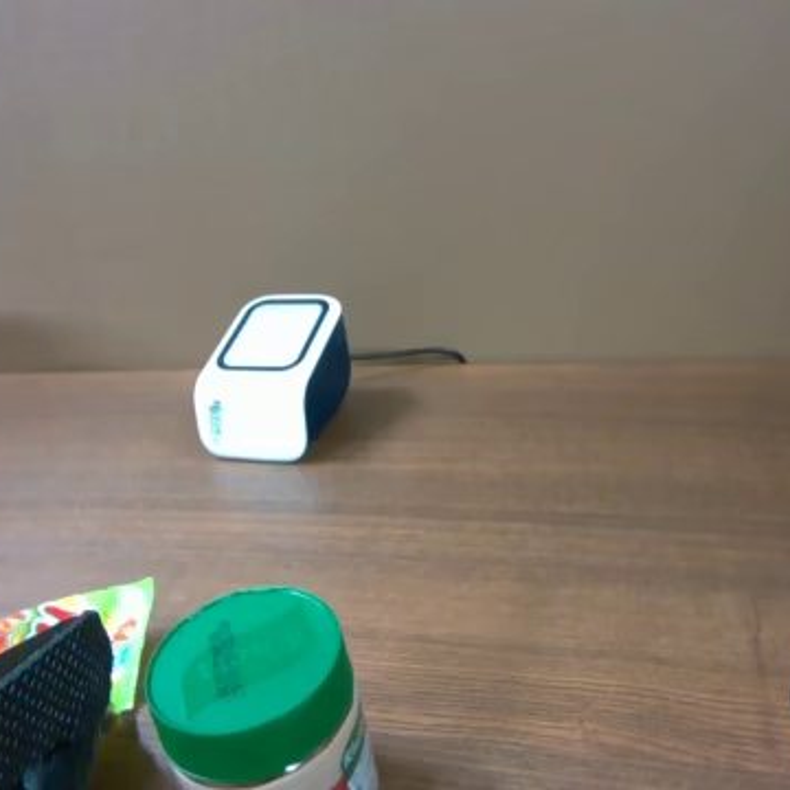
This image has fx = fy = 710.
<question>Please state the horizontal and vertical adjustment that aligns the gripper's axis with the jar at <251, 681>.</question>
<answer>left by 64 mm, then down by 105 mm</answer>
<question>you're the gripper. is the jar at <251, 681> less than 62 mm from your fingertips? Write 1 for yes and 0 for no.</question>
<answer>0</answer>
